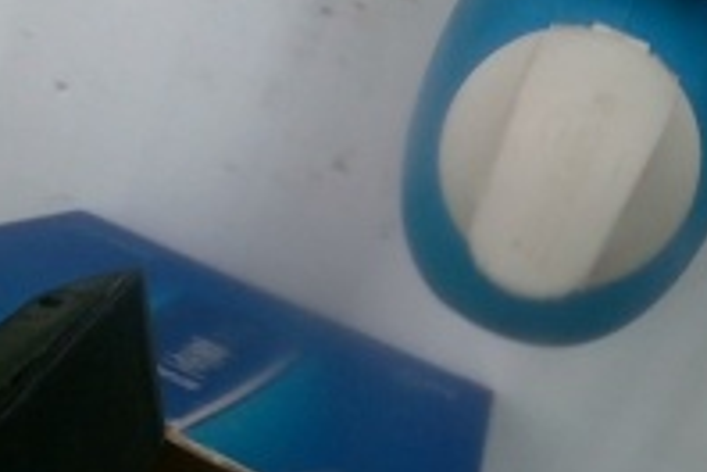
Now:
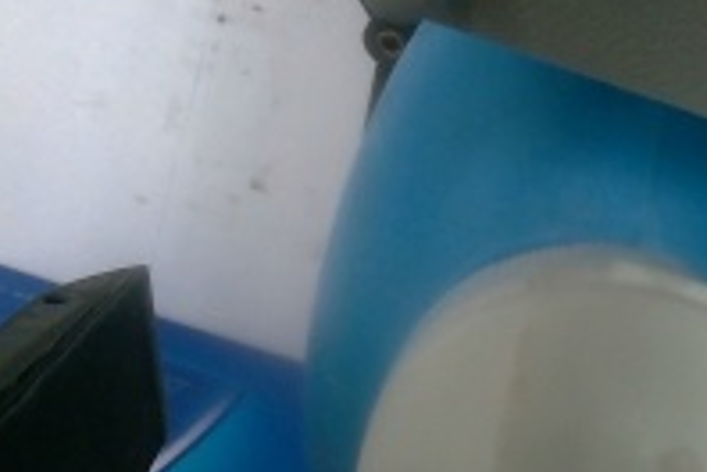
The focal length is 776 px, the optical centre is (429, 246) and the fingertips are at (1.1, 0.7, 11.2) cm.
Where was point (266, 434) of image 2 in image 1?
[325, 385]
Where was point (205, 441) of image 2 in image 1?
[278, 380]
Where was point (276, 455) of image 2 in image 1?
[339, 402]
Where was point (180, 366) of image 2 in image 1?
[251, 317]
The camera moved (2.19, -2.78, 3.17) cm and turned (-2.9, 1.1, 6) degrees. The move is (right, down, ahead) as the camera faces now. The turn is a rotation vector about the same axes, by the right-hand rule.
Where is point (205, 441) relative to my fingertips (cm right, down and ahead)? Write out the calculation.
In image 1: (278, 380)
Lens distortion: small
Corrected for the turn = (278, 380) rotated by (2.9, -1.1, -6) degrees = (277, 356)
Parallax in y = 356 - 441 = -85 px
Pixels from centre = 356 - 246 = 110 px
Depth = (focal length × move down - pixels from centre × move ahead) / parallax = (776 × (-2.78) - 110 × 3.17) / (-85) = (-2157.28 - 348.7) / (-85) = -2505.98 / (-85) = 29.5 cm
Right of the camera = (x - centre x) × depth / focal length = (205 - 429) × 29.5 / 776 = -8.5 cm
Down from the camera = (y - centre y) × depth / focal length = (441 - 246) × 29.5 / 776 = 7.4 cm
Offset = (right, down, depth) - fingertips = (-8.5, 7.4, 29.5) - (1.1, 0.7, 11.2) = (-9.6, 6.7, 18.3) cm
Between the fingers? no
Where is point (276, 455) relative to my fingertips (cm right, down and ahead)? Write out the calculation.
In image 1: (339, 402)
Lens distortion: small
Corrected for the turn = (339, 402) rotated by (2.9, -1.1, -6) degrees = (339, 371)
Parallax in y = 371 - 455 = -84 px
Pixels from centre = 371 - 246 = 125 px
Depth = (focal length × move down - pixels from centre × move ahead) / parallax = (776 × (-2.78) - 125 × 3.17) / (-84) = (-2157.28 - 396.25) / (-84) = -2553.53 / (-84) = 30.4 cm
Right of the camera = (x - centre x) × depth / focal length = (276 - 429) × 30.4 / 776 = -6.0 cm
Down from the camera = (y - centre y) × depth / focal length = (455 - 246) × 30.4 / 776 = 8.2 cm
Offset = (right, down, depth) - fingertips = (-6.0, 8.2, 30.4) - (1.1, 0.7, 11.2) = (-7.1, 7.5, 19.2) cm
Between the fingers? no
